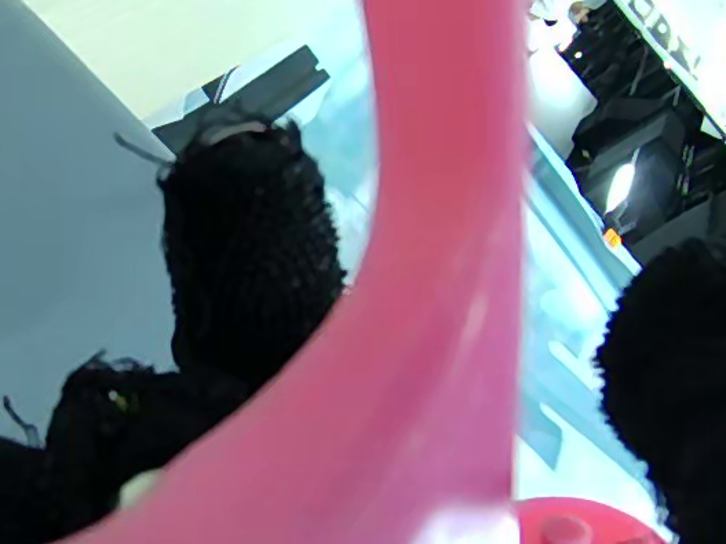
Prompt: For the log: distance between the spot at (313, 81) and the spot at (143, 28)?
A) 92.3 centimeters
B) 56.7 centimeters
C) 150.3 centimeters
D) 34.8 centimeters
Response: B)

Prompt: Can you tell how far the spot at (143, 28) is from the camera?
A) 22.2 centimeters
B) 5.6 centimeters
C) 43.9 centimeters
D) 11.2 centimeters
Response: C)

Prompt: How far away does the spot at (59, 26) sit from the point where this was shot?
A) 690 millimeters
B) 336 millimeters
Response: B)

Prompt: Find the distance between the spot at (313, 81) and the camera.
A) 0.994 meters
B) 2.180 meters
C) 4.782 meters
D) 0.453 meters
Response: A)

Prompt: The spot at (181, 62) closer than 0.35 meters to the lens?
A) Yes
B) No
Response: B)

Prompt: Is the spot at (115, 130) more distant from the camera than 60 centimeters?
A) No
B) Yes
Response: A)

